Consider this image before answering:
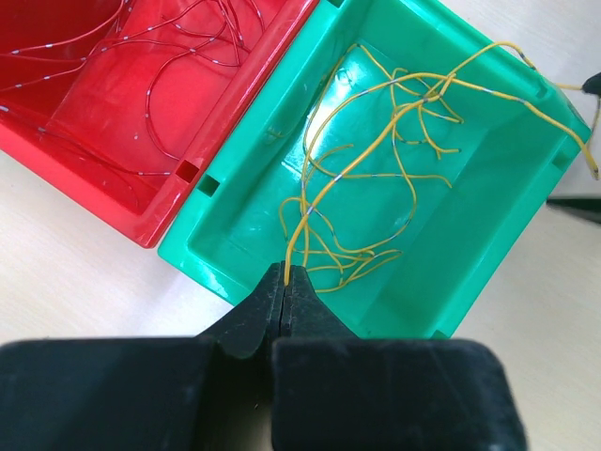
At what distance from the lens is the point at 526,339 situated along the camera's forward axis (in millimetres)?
229

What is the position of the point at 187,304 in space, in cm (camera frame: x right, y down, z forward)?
(-6.9, 4.4, 21.9)

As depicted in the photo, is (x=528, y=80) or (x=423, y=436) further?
(x=528, y=80)

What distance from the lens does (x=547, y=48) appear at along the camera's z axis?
0.218 m

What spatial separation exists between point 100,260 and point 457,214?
203 mm

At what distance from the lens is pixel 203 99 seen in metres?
0.209

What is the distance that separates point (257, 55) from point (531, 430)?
0.271 metres

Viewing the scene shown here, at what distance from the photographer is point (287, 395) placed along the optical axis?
32mm

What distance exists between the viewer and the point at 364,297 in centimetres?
22.0

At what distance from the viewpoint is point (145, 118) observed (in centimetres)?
20.9

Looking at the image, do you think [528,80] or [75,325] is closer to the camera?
[528,80]

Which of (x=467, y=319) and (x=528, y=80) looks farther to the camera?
(x=467, y=319)

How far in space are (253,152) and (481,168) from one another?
128 millimetres

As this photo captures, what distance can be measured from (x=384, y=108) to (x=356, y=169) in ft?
0.128

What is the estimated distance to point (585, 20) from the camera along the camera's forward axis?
0.218 meters

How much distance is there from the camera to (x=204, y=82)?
0.209m

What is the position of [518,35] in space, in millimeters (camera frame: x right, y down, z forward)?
(129, -117, 217)
